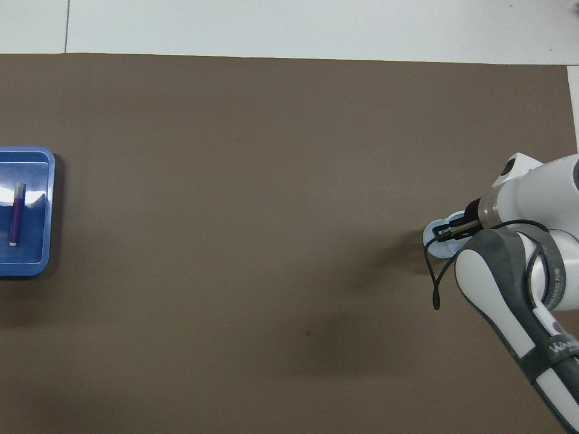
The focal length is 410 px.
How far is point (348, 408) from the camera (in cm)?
82.7
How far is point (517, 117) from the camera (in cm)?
92.2
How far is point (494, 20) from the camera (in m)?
0.956
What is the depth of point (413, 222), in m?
0.887
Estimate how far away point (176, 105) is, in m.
0.923
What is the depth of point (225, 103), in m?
0.925
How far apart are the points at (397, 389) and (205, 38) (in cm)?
85.8
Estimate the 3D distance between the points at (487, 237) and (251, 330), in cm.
49.7
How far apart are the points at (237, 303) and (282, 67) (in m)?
0.533
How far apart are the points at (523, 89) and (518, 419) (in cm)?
70.3
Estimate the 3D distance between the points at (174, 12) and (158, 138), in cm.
30.3
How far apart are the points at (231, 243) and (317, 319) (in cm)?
23.8
